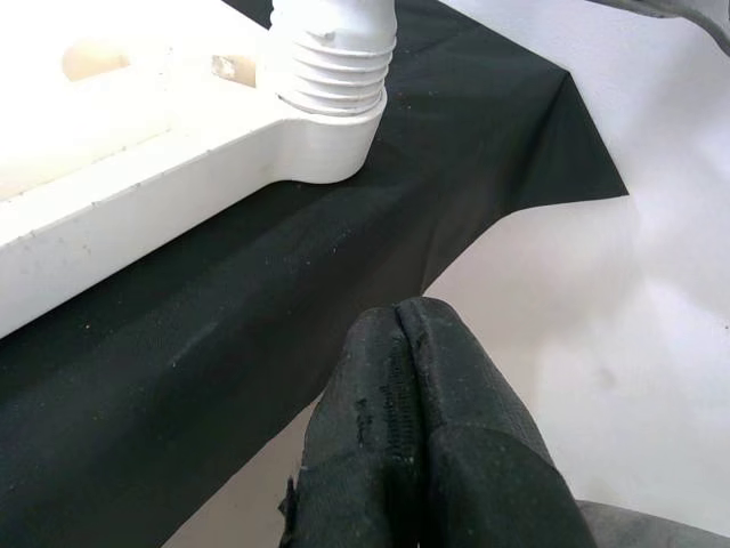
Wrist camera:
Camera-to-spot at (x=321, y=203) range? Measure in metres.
0.226 meters
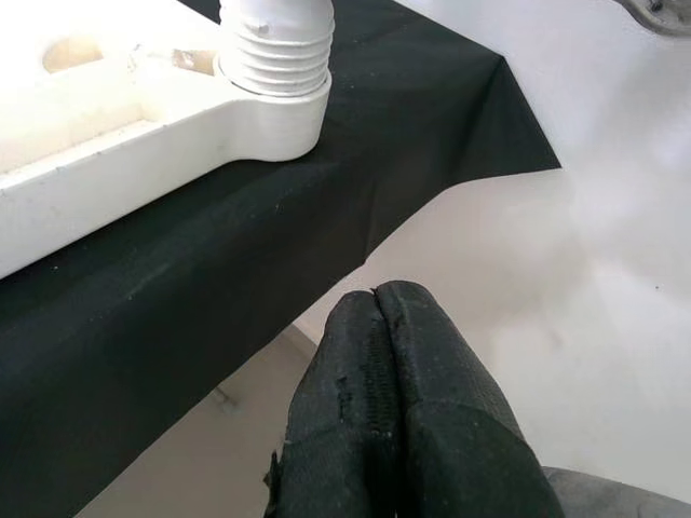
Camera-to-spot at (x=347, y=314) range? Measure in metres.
0.081 meters
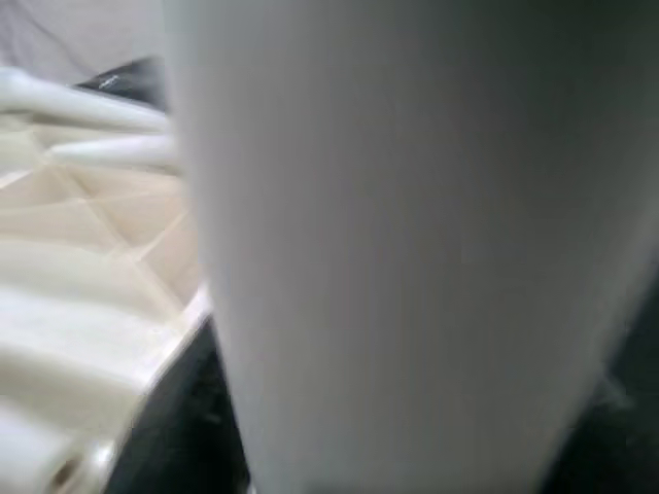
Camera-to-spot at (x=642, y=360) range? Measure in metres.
0.062 meters
